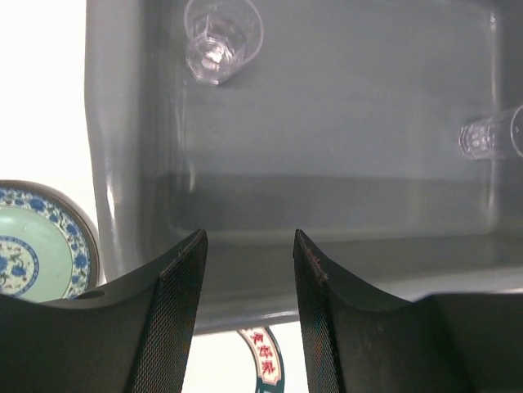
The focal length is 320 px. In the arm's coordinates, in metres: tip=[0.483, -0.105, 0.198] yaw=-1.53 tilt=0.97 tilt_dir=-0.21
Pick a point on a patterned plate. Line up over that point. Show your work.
Patterned plate: at (47, 249)
Spot straight below the gripper: (195, 223)
Offset right in the image ≈ -0.126 m
Offset up in the image ≈ -0.022 m
Image right, in the arm's axes = (cos(yaw), sin(yaw)) = (cos(-1.53), sin(-1.53)) = (0.041, -0.999)
Image up, in the arm's axes = (-sin(yaw), cos(yaw)) = (0.999, 0.041)
Move = offset right · image right + offset up · image up = -0.126 · (0.041, -0.999) + (-0.022) · (0.999, 0.041) = (-0.027, 0.125) m
New position = tip + move = (0.483, -0.105) + (-0.027, 0.125) = (0.456, 0.020) m
Length of the move = √((-0.027)² + 0.125²) = 0.128 m
Already lined up (within 0.02 m)? 0.128 ≥ 0.02, so no
